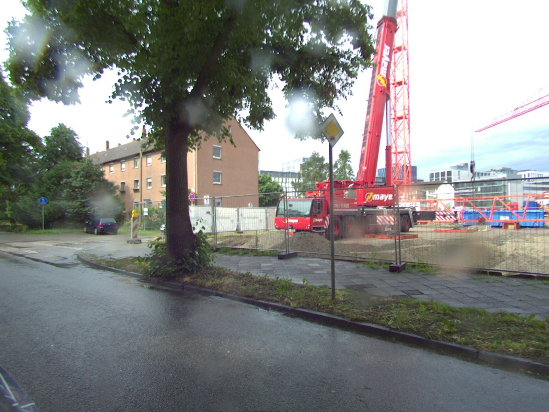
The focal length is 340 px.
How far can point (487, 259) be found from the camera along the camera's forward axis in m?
17.8

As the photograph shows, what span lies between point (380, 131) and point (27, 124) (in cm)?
3715

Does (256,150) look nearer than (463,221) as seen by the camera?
No

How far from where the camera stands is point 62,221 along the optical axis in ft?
107

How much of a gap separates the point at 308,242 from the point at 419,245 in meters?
7.53

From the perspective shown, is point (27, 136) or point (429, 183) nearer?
point (429, 183)

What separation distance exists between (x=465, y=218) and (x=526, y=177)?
1228 inches

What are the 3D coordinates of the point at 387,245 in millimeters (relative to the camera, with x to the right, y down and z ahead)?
(5705, 1934, 17380)

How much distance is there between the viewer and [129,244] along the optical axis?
1660cm

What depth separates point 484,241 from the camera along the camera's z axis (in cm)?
2023

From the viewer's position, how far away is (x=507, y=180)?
6772mm

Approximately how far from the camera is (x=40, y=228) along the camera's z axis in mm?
33093

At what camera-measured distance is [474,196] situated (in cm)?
3283

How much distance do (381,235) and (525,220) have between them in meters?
14.8

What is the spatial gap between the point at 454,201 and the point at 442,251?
19.2 m

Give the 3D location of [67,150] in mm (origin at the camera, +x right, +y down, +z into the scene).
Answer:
(-24791, -6426, 40742)

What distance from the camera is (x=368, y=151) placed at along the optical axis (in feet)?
89.2

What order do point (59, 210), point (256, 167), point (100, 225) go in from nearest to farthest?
point (100, 225) < point (59, 210) < point (256, 167)

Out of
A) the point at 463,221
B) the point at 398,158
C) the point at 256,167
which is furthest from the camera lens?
the point at 398,158

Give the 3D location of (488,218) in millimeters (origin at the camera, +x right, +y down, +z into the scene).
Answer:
(20359, 1151, 32836)

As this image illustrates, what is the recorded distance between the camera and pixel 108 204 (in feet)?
111

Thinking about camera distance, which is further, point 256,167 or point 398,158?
point 398,158

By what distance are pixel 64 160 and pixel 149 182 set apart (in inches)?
381
